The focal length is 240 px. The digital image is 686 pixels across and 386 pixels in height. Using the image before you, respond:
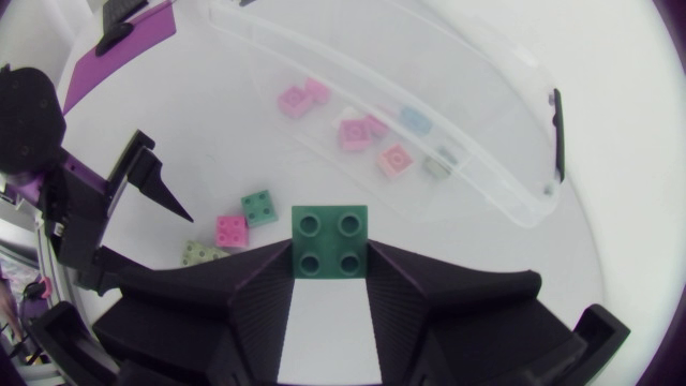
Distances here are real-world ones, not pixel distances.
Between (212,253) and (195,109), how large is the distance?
0.673 ft

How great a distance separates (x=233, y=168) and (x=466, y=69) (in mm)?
292

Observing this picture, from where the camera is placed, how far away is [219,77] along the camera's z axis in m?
0.320

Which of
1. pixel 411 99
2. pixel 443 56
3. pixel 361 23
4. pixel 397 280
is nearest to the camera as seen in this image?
pixel 397 280

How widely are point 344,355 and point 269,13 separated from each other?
36.1cm

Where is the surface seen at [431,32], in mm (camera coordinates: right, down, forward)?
(105, -159, 211)

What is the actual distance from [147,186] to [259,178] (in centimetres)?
13.3

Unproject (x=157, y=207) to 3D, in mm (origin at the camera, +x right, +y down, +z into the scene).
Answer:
(-219, 33, 245)

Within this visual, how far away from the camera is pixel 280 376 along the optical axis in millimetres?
196

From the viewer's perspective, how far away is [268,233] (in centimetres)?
25.1

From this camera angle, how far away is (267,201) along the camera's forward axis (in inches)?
9.57

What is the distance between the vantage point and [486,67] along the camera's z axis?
0.666 ft

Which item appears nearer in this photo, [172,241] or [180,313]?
[180,313]

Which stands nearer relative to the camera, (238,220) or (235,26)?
(235,26)

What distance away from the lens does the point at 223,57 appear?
0.337 meters

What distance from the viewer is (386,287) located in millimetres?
70

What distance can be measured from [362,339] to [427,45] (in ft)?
1.077

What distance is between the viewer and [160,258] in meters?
0.224

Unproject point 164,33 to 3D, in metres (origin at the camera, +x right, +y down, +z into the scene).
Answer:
(-0.360, -0.314, 0.356)

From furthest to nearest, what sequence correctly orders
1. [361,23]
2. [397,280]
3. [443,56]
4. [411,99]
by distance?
[361,23], [443,56], [411,99], [397,280]

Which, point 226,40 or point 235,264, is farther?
point 226,40

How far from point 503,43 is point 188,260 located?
646 mm

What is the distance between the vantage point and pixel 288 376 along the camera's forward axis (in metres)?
0.197
